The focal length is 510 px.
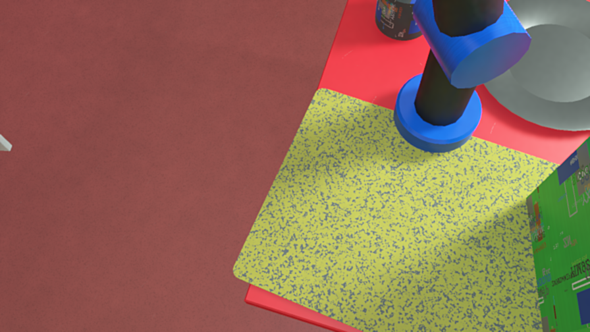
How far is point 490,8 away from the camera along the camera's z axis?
1.489 ft

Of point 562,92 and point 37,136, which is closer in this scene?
point 562,92

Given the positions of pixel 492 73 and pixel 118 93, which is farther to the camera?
pixel 118 93

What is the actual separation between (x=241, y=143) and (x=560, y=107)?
87.6 centimetres

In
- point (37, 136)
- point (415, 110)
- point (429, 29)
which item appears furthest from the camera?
point (37, 136)

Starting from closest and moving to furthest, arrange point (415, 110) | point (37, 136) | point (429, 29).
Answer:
point (429, 29), point (415, 110), point (37, 136)

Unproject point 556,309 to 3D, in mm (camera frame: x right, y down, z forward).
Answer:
(284, 156, 550)

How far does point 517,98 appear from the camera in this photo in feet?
2.296

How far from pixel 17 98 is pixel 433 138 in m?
1.332

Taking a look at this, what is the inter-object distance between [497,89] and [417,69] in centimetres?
11.5

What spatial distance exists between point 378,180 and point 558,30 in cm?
36.5

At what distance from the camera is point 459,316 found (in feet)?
1.952

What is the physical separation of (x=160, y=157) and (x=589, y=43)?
41.41 inches

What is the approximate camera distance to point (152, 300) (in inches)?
48.87

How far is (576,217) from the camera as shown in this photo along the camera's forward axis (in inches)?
20.14

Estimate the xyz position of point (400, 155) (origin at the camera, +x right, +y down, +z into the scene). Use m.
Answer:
(0.142, -0.015, 0.684)

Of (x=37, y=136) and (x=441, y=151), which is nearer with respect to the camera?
(x=441, y=151)

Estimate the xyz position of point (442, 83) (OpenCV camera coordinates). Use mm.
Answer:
(168, -94, 578)

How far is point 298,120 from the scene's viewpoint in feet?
4.670

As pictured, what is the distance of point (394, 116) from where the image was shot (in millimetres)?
695

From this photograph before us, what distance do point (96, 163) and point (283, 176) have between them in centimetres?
90.0

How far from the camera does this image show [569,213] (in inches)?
20.71

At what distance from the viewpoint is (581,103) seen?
0.696 meters
